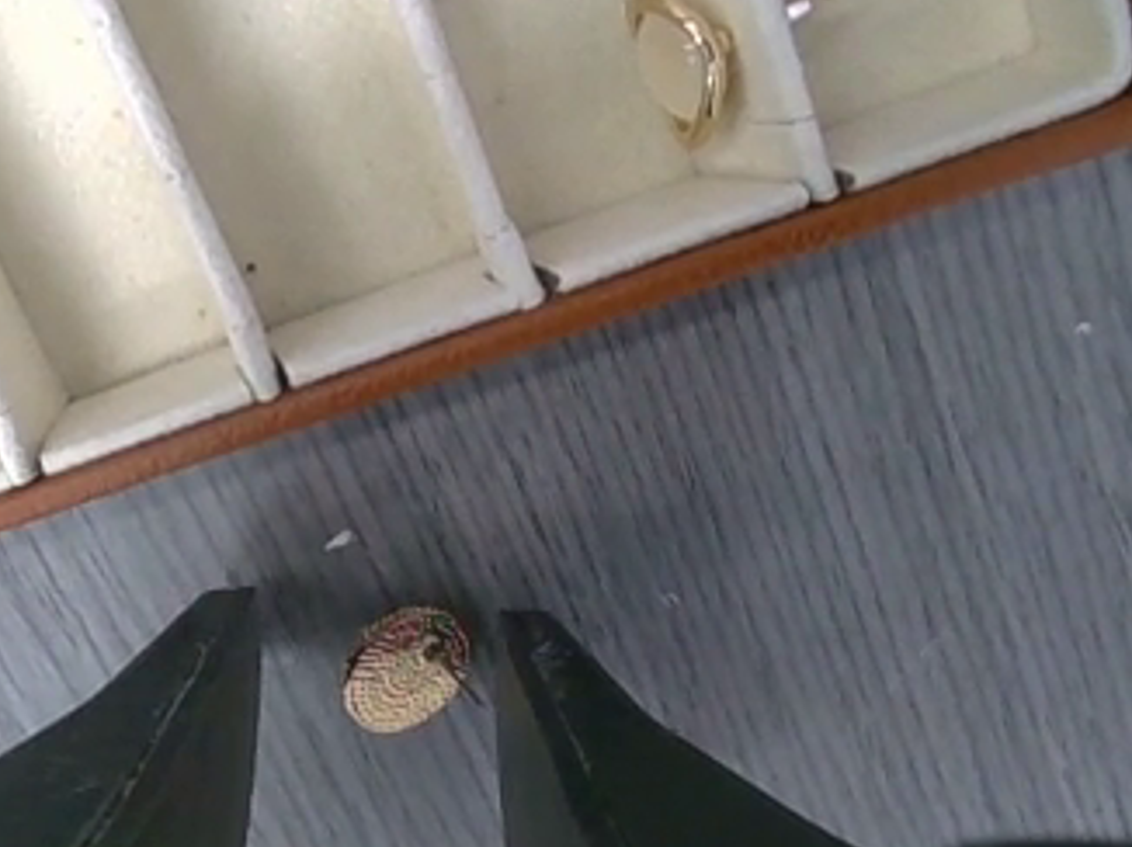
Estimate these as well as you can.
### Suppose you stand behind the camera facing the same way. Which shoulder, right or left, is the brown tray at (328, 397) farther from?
Right

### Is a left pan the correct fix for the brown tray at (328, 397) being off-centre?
Yes

